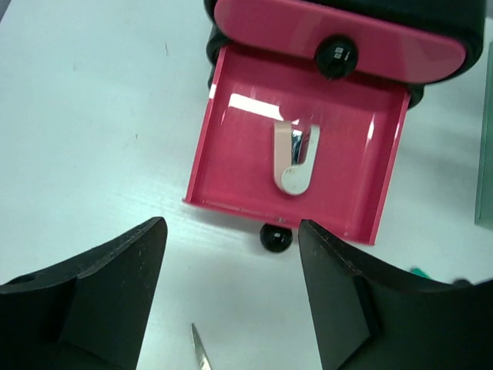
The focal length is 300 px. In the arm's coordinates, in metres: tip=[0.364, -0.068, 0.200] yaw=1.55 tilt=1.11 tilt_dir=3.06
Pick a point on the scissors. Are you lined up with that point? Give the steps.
Scissors: pixel (202, 351)
Spot straight below the gripper: (218, 243)
Error right in the image ≈ -0.014 m
Error up in the image ≈ -0.108 m
Image right, in the arm's axes = (cos(yaw), sin(yaw)) = (cos(1.55), sin(1.55)) = (0.021, 1.000)
Image up, in the arm's axes = (-sin(yaw), cos(yaw)) = (-1.000, 0.021)
Move = error right × image right + error up × image up = -0.014 × (0.021, 1.000) + (-0.108) × (-1.000, 0.021) = (0.108, -0.016) m
New position = tip + move = (0.364, -0.068) + (0.108, -0.016) = (0.472, -0.084) m
Length of the move = √(0.108² + (-0.016)²) = 0.109 m
Lined up (within 0.02 m)? 0.109 ≥ 0.02, so no
